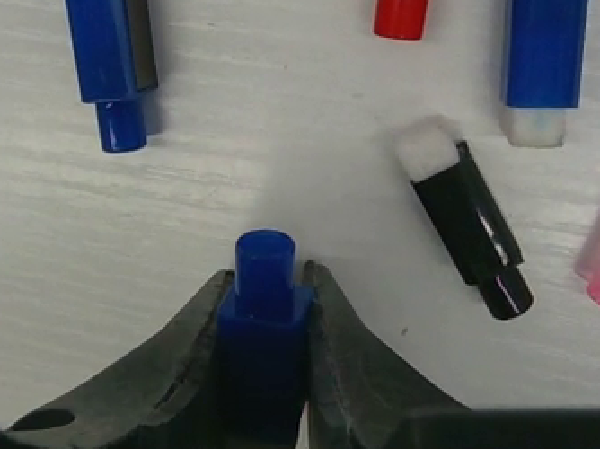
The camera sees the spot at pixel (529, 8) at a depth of 0.114 m.
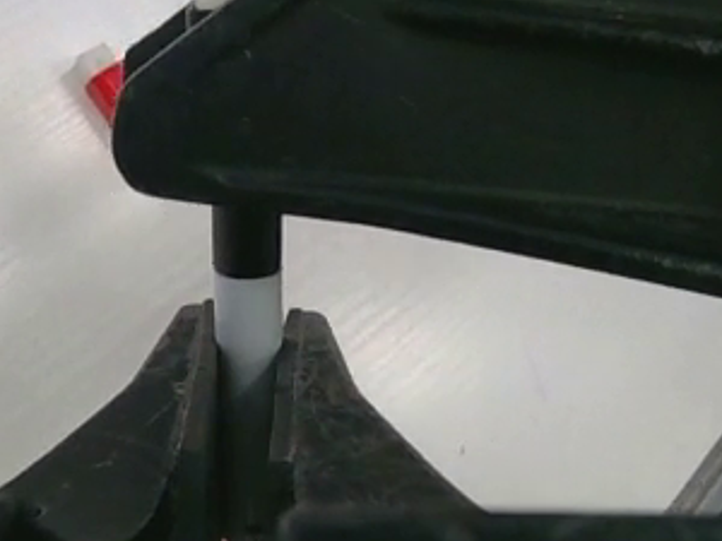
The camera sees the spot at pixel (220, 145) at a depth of 0.102 m.
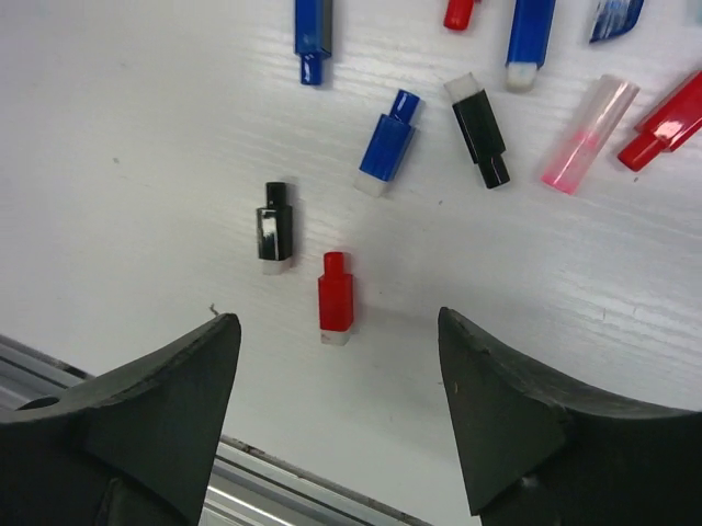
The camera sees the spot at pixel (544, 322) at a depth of 0.171 m.
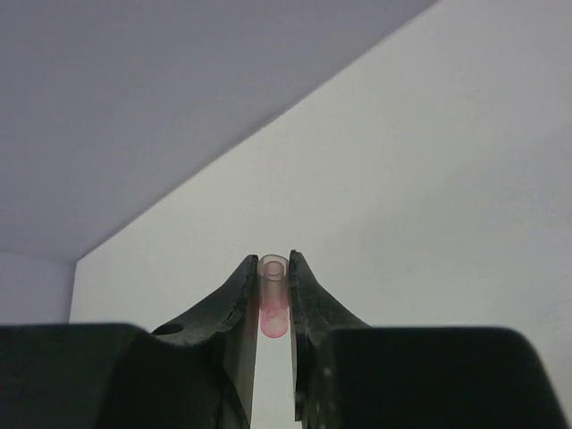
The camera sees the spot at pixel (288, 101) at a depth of 0.490 m.
